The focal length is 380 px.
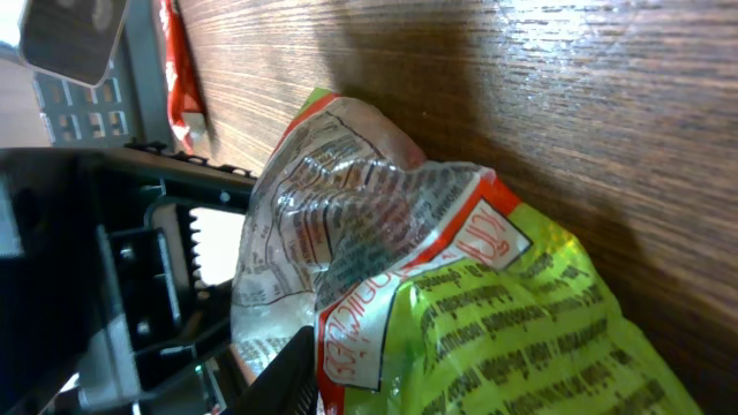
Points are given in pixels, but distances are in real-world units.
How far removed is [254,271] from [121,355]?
38 millimetres

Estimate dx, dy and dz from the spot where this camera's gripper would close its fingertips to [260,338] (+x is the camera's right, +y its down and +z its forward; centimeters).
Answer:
(-2.8, 0.0, 0.4)

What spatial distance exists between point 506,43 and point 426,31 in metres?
0.024

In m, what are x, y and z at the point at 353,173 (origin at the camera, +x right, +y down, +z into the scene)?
(-0.003, -0.008, 0.089)

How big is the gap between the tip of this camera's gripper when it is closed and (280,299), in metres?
0.024

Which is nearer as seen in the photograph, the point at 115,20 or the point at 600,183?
the point at 600,183

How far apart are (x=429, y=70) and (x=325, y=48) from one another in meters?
0.052

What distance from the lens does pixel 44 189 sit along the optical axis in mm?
77

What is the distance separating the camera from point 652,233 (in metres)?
0.061

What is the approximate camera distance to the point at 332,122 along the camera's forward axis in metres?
0.101

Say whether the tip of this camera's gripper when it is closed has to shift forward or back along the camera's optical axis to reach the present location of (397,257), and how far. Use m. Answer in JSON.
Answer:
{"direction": "back", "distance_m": 0.020}

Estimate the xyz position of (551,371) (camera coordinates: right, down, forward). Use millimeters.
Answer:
(28, 24, 55)

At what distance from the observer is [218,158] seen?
0.285 m

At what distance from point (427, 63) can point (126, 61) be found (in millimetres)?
438

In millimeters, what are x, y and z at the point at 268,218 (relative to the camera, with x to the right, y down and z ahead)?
(-25, 3, 98)

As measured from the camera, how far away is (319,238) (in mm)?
88

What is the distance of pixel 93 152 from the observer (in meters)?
0.087

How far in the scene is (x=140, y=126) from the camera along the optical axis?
1.437 feet

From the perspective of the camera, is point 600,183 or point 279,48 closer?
point 600,183

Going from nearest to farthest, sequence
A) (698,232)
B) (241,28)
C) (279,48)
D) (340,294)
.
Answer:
(698,232), (340,294), (279,48), (241,28)

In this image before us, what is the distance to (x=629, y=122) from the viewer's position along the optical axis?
0.200 feet

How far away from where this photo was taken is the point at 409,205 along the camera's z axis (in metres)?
0.078

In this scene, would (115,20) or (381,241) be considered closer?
(381,241)

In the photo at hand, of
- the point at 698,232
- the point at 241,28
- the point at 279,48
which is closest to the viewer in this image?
the point at 698,232

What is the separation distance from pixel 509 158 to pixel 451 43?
3.0 centimetres

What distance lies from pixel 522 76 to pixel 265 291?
0.257ft

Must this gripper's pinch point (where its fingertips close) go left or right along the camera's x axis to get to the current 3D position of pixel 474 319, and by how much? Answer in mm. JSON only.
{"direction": "right", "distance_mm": 18}
